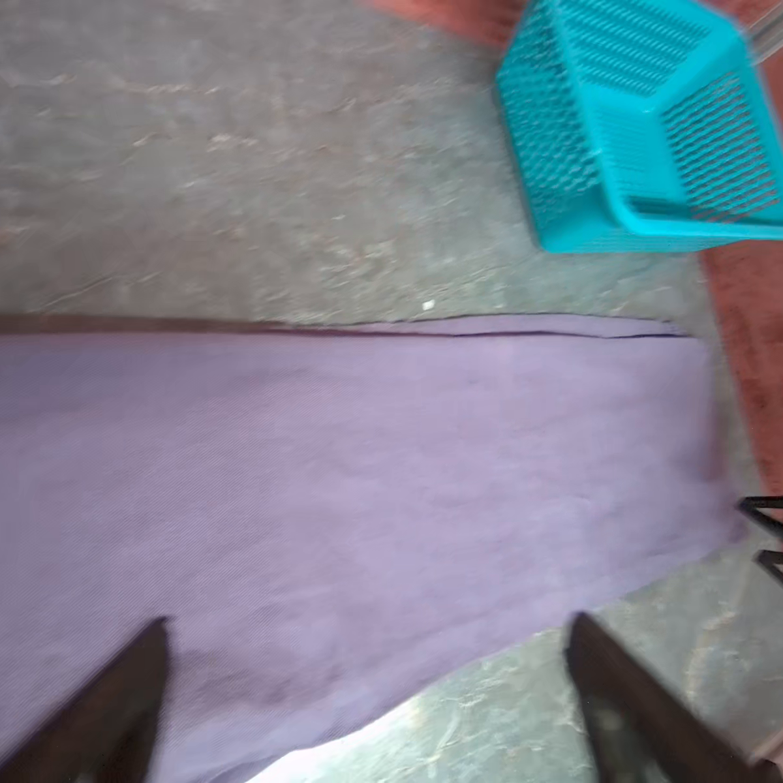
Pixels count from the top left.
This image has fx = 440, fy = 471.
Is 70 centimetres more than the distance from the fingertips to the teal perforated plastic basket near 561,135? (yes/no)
yes
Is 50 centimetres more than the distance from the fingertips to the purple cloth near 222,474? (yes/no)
yes
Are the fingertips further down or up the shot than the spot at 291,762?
up
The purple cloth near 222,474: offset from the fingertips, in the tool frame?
8.8 centimetres to the left, 7.8 centimetres down, 16.0 centimetres forward
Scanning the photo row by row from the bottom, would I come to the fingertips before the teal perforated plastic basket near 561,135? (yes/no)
yes
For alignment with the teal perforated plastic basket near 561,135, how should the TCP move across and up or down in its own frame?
17.5 centimetres to the right, 10.1 centimetres up
